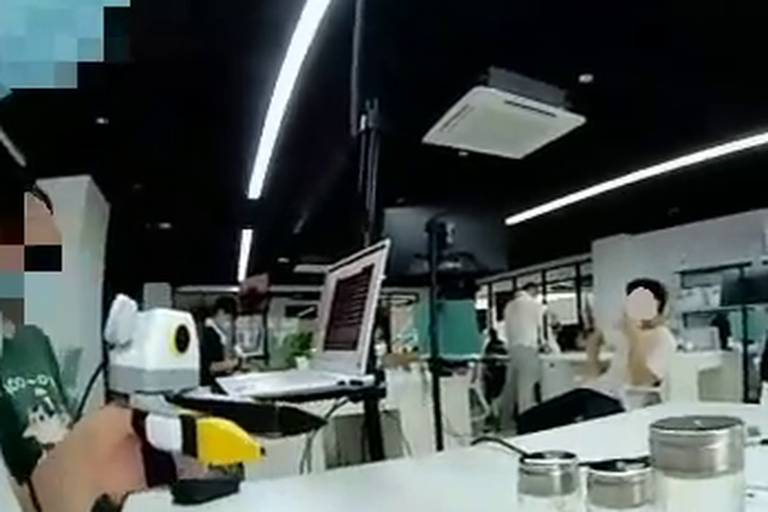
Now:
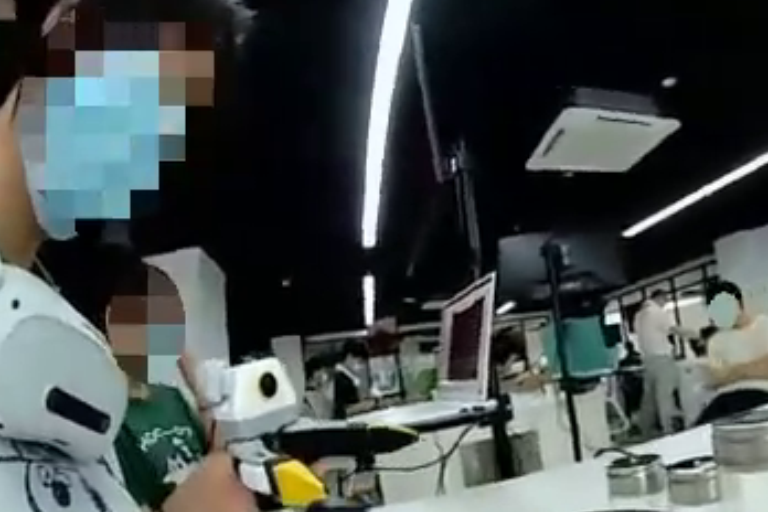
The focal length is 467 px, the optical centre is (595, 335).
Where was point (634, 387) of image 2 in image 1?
[496, 375]
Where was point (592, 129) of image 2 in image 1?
[497, 111]
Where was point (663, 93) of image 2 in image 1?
[576, 88]
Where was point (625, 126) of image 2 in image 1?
[531, 114]
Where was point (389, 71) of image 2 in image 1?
[314, 17]
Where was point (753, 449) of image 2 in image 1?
[693, 456]
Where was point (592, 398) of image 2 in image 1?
[457, 382]
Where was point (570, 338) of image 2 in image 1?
[444, 319]
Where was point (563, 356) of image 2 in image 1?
[435, 336]
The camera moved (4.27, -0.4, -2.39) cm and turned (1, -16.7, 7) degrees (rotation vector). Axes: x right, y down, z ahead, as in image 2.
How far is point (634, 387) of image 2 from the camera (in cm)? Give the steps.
In image 1: (496, 375)
Lens distortion: small
With the camera's turn undone = (496, 375) rotated by (-1, 16.7, -7) degrees = (639, 386)
Shift in x = 639 - 634 = 5 px, too small to triangulate
Estimated depth: about 474.7 cm
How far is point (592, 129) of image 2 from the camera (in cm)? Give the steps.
In image 1: (497, 111)
Lens distortion: too large to triangulate
Estimated depth: about 310.5 cm
